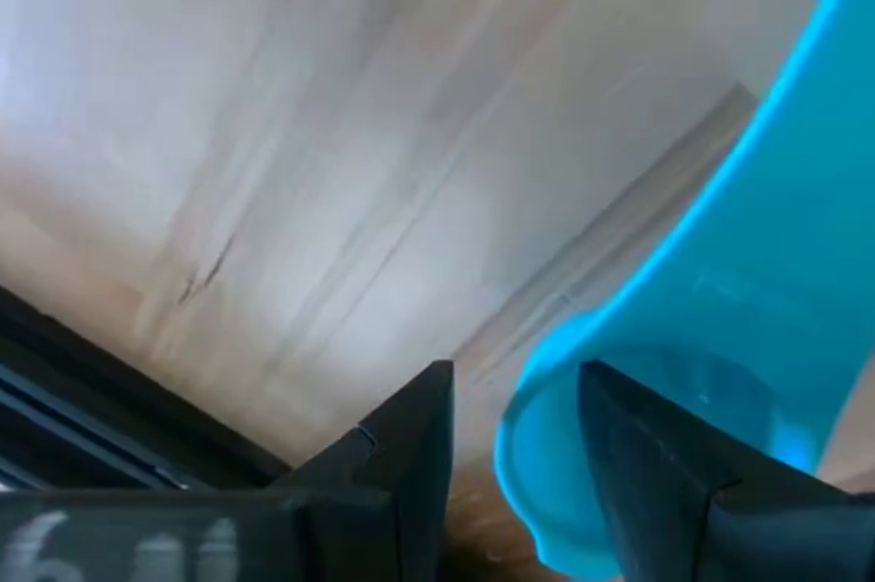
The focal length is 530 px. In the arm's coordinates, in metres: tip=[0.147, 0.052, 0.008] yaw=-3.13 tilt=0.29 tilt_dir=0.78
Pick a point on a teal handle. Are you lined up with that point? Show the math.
Teal handle: at (742, 323)
Spot straight below the gripper: (523, 386)
Gap right in the image ≈ 0.038 m
Gap up in the image ≈ 0.022 m
Image right, in the arm's axes = (cos(yaw), sin(yaw)) = (cos(-3.13), sin(-3.13)) = (-1.000, -0.012)
Image up, in the arm's axes = (-sin(yaw), cos(yaw)) = (0.012, -1.000)
Move = gap right × image right + gap up × image up = 0.038 × (-1.000, -0.012) + 0.022 × (0.012, -1.000) = (-0.038, -0.022) m
Goal = tip + move = (0.147, 0.052) + (-0.038, -0.022) = (0.109, 0.030) m
Length of the move = √((-0.038)² + (-0.022)²) = 0.044 m
Lined up (within 0.02 m)? 0.044 ≥ 0.02, so no
